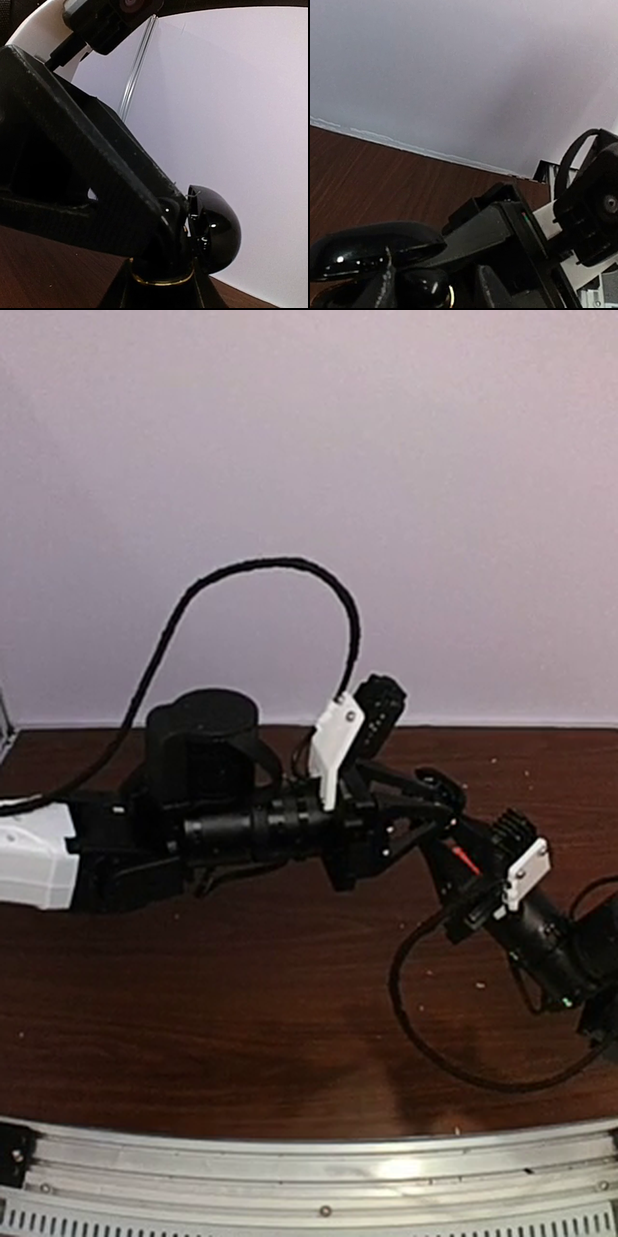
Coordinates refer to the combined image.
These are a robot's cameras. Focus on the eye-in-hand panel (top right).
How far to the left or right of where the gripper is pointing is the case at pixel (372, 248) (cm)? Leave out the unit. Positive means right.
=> -2.1
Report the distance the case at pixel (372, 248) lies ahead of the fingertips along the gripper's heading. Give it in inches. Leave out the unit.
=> 0.2
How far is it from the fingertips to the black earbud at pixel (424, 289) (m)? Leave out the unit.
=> 0.005
